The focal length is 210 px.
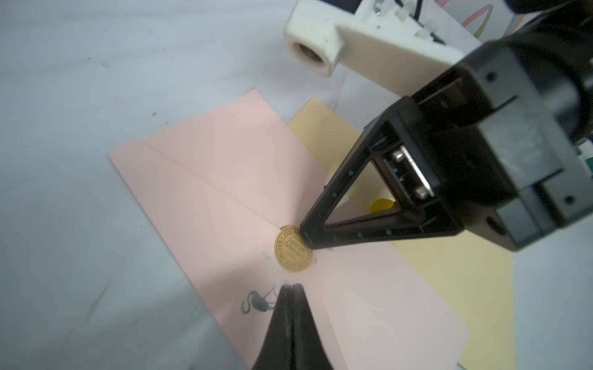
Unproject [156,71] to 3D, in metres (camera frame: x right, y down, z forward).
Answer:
(-0.104, -0.077, 0.157)

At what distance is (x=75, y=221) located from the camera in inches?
4.07

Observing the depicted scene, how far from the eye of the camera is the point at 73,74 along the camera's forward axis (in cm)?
13.6

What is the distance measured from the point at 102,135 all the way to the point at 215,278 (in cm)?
10.5

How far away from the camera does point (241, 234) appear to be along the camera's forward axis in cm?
12.4

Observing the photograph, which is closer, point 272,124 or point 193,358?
point 193,358

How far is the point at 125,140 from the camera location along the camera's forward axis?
0.13m

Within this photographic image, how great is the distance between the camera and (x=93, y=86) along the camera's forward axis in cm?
13.7

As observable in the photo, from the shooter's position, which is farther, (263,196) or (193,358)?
(263,196)

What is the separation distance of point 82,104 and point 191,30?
10.9 centimetres

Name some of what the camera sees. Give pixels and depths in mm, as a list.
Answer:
- round gold sticker (292, 252): 128 mm

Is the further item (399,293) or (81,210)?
(399,293)

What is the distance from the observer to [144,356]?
9.0cm

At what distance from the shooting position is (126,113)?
0.14m

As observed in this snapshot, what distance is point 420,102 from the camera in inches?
3.89

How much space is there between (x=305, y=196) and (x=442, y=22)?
49.5cm

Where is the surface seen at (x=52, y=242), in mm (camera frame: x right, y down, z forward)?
(-113, 28, 97)

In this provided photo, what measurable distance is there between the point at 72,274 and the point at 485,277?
10.41 inches
